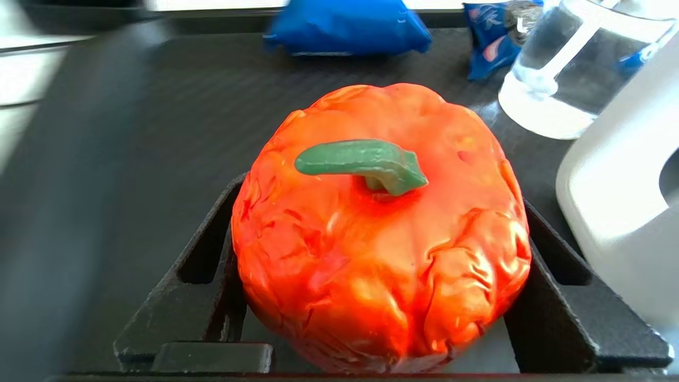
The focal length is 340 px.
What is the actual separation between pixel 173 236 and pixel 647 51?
0.857ft

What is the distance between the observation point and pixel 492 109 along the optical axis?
0.238 metres

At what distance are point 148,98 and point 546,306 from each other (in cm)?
24.4

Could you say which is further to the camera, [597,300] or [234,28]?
[234,28]

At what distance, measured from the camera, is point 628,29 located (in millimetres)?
173

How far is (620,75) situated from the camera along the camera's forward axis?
0.187m

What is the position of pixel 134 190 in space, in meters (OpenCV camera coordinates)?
(-0.111, -0.001, 0.182)

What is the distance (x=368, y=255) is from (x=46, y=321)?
0.153m

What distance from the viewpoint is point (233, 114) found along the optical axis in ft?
0.725

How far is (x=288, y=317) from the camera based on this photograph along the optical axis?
0.224 feet

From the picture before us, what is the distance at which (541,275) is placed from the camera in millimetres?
75

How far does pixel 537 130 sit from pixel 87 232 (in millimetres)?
268

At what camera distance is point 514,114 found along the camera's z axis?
0.232 meters

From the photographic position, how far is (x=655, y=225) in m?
0.141

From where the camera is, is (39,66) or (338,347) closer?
(338,347)

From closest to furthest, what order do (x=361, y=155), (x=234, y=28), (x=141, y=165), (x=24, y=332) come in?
(x=361, y=155), (x=24, y=332), (x=141, y=165), (x=234, y=28)

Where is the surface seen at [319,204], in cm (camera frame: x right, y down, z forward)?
(-0.4, 0.2, 7.0)

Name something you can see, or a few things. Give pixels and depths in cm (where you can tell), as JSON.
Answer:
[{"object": "black tray", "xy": [132, 132], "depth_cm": 20.7}, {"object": "crinkled orange-red pepper", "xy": [382, 255], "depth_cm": 6.4}, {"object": "clear bottle", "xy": [572, 68]}]
